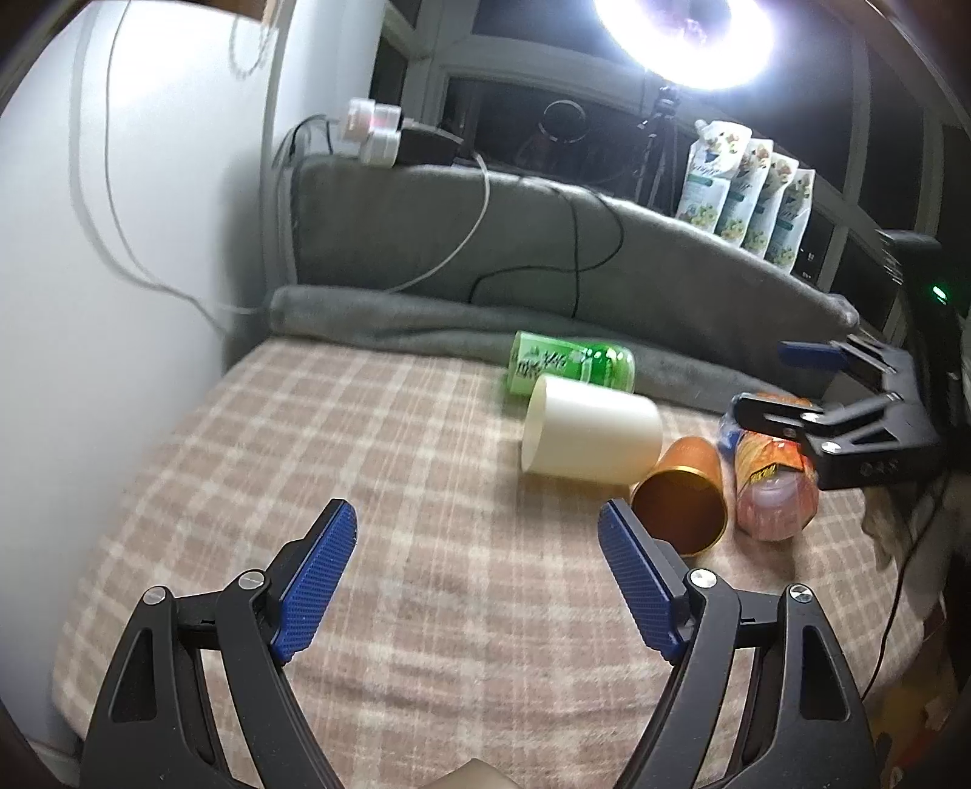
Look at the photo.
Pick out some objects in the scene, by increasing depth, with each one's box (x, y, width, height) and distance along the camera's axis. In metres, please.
- white refill pouch: [521, 374, 141, 112], 0.241 m
- orange metallic cup: [631, 436, 97, 121], 0.252 m
- green bottle: [507, 332, 128, 64], 0.325 m
- black tripod: [624, 83, 56, 133], 0.353 m
- gray fabric cushion: [291, 155, 568, 242], 0.371 m
- gray fabric cushion: [270, 286, 507, 128], 0.371 m
- white refill pouch: [676, 121, 76, 111], 0.404 m
- white refill pouch: [715, 139, 59, 108], 0.424 m

